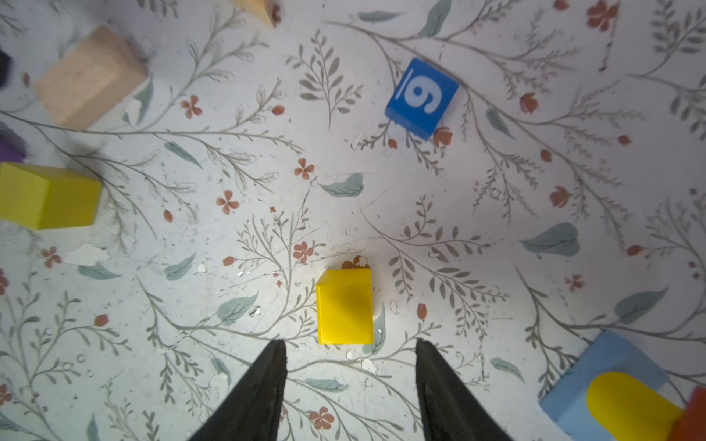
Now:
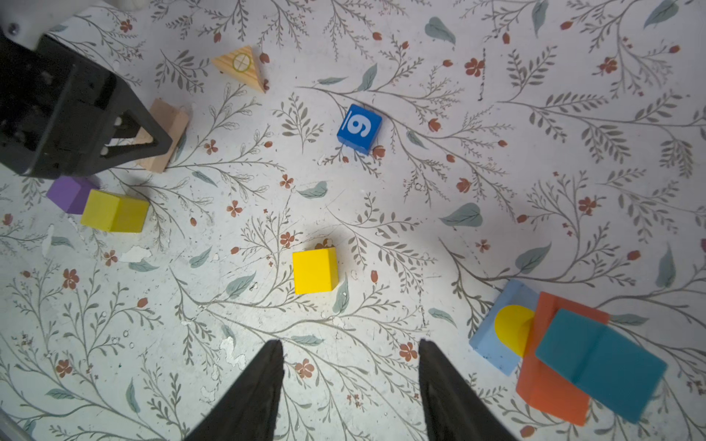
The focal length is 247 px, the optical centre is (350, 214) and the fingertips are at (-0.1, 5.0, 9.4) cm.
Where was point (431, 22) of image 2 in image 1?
out of view
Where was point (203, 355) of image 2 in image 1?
[187, 393]
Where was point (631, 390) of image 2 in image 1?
out of view
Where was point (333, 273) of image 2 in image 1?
[368, 308]
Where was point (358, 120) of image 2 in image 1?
[422, 86]
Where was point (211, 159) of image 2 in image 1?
[191, 126]
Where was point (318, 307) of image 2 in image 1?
[342, 345]
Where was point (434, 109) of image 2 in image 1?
[531, 78]
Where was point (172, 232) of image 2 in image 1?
[138, 229]
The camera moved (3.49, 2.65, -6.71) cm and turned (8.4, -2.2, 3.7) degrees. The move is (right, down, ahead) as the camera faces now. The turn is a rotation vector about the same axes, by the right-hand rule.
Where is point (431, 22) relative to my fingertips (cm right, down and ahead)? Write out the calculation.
In image 1: out of view, so can't triangulate
Depth ~ 22.8 cm
Right of the camera ~ 7.5 cm
Down from the camera ~ -16.7 cm
From the fingertips = (right, down, depth) - fingertips = (7.5, -16.7, 22.8) - (-0.1, 5.0, 9.4) = (7.6, -21.7, 13.4) cm
Between the fingers? no
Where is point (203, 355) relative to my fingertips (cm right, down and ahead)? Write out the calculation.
In image 1: (187, 393)
Lens distortion: small
Corrected for the turn = (187, 393) rotated by (-8.4, 2.2, -3.7) degrees = (194, 461)
Disparity in y = 461 - 355 = 106 px
Pixels from centre = 461 - 214 = 247 px
Depth = (focal length * move down - pixels from centre * move ahead) / disparity = (247 * 2.65 - 247 * (-6.71)) / 106 = (654.55 - (-1657.37)) / 106 = 2311.92 / 106 = 21.8 cm
Right of the camera ~ -13.0 cm
Down from the camera ~ 11.7 cm
From the fingertips = (right, down, depth) - fingertips = (-13.0, 11.7, 21.8) - (-0.1, 5.0, 9.4) = (-12.9, 6.7, 12.4) cm
Between the fingers? no
